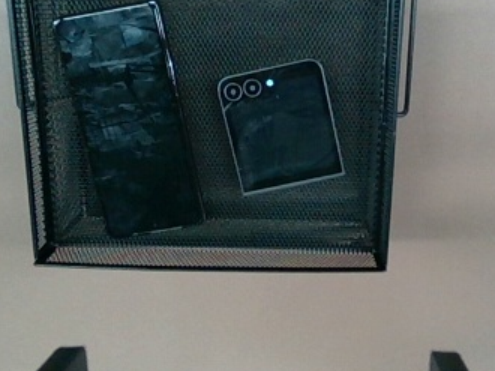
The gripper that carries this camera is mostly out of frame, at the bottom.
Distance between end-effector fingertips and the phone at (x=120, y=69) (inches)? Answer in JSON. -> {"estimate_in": 10.8}
